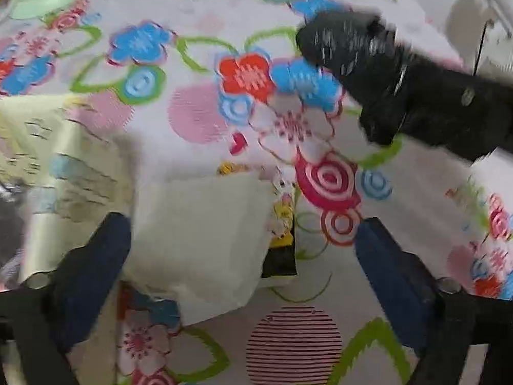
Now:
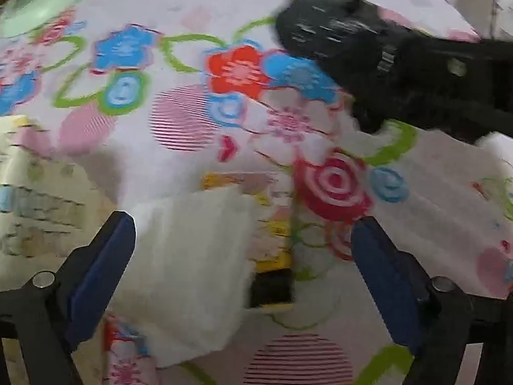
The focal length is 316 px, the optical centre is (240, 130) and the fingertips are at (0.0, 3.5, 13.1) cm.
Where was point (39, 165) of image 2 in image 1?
[89, 140]
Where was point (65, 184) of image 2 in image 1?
[105, 160]
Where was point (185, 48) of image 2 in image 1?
[199, 49]
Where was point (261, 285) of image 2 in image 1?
[269, 259]
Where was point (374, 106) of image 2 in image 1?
[382, 120]
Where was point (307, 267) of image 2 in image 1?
[304, 248]
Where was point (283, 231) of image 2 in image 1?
[289, 215]
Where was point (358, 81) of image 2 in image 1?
[371, 97]
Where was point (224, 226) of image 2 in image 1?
[248, 204]
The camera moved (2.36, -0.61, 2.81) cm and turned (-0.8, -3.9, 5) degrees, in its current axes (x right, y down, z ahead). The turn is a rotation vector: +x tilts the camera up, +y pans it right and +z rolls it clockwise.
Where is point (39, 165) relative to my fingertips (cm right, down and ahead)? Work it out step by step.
In image 1: (89, 140)
Lens distortion: too large to triangulate
Estimated depth ≈ 11.4 cm
Right of the camera ≈ -8.6 cm
Down from the camera ≈ 1.5 cm
From the fingertips = (right, down, depth) − fingertips = (-8.6, 1.5, 11.4) − (0.0, 3.5, 13.1) = (-8.6, -2.0, -1.7) cm
Is that point where the fingertips would close? no
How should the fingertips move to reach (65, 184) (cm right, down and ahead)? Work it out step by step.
In image 1: (105, 160)
Lens distortion: too large to triangulate
Estimated depth ≈ 13.2 cm
Right of the camera ≈ -8.3 cm
Down from the camera ≈ 2.5 cm
From the fingertips = (right, down, depth) − fingertips = (-8.3, 2.5, 13.2) − (0.0, 3.5, 13.1) = (-8.3, -1.0, 0.1) cm
Is that point where the fingertips would close? no
